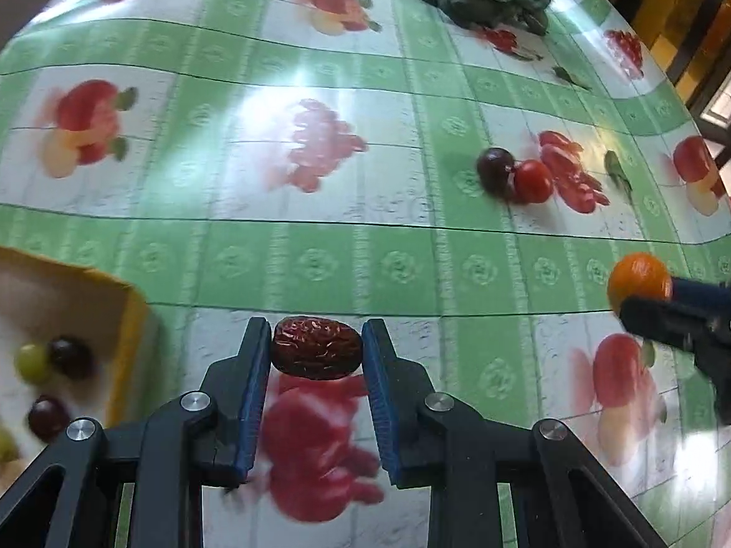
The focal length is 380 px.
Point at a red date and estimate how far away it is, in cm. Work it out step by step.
Pixel: (315, 348)
Edge pixels: (313, 380), (320, 317)
Size in the image = √((320 − 313)² + (380 − 317)²) = 63 px
True size ≈ 2.0 cm
Depth = focal length × true size ÷ size in the image = 380 × 2.0 ÷ 63 = 12.1 cm
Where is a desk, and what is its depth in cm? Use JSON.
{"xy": [256, 231], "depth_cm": 23.5}
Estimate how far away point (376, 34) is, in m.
0.353
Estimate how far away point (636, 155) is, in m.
0.287
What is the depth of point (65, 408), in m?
0.163
